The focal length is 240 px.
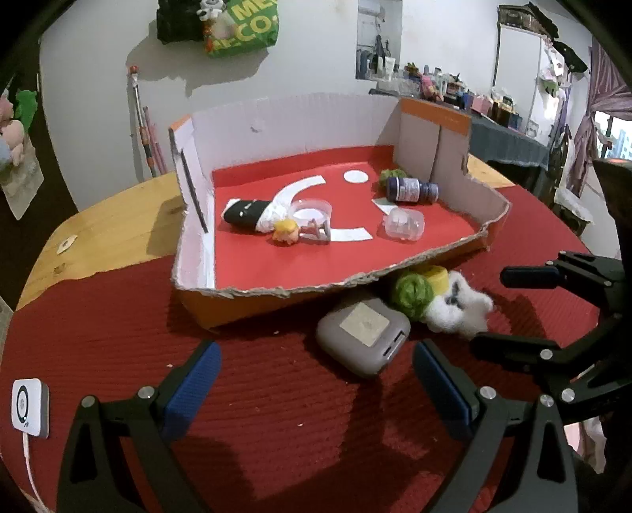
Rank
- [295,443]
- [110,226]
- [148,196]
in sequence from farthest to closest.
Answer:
[148,196], [110,226], [295,443]

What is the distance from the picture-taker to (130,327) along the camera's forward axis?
0.497ft

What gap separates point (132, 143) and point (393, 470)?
4.458 feet

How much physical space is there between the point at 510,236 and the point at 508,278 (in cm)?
10.7

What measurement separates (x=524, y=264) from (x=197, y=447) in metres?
0.335

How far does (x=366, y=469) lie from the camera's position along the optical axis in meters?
0.095

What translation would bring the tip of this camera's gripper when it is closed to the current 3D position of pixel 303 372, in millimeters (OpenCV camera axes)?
(-8, 25, 6)

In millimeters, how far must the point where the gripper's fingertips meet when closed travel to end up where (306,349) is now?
21

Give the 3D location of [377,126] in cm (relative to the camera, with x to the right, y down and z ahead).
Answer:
(8.9, -21.0, 29.4)

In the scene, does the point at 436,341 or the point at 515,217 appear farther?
the point at 515,217

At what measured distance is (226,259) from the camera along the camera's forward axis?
0.636ft

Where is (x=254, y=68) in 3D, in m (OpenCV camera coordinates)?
(-0.282, -0.936, 0.787)

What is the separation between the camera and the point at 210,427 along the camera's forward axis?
0.110 m

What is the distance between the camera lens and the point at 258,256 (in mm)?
196

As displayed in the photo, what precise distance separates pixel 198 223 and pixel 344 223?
0.138 m

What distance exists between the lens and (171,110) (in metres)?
0.770

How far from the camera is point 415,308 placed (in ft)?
0.478

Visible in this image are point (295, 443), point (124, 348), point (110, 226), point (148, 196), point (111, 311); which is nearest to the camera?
point (295, 443)

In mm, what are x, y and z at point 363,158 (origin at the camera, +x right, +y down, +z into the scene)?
(69, -168, 322)

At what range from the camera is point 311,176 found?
11.57 inches

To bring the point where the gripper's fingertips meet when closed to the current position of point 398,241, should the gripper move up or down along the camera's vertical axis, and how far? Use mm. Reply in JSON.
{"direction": "up", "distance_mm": 63}

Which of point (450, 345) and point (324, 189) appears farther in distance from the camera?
point (324, 189)

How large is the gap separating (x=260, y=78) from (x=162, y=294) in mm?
1143

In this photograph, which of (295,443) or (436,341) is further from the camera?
(436,341)

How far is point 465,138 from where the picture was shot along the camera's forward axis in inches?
7.76

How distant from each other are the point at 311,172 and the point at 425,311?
0.780 ft

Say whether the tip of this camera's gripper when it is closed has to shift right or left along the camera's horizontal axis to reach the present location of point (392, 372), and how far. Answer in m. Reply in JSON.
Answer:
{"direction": "right", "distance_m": 0.047}
